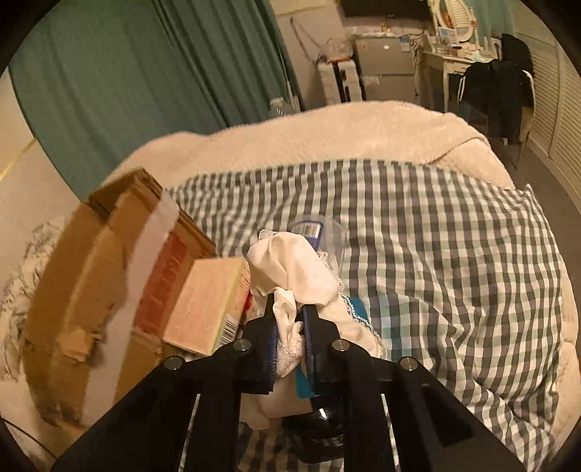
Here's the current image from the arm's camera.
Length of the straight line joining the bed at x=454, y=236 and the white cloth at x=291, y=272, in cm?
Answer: About 18.4 cm.
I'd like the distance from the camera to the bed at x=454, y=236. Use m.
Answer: About 0.184 m.
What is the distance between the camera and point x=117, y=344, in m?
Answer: About 0.130 m.
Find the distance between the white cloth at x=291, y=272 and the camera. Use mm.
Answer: About 111 mm.
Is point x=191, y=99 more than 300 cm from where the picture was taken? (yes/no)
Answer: No.
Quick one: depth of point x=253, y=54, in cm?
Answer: About 141.6 cm.
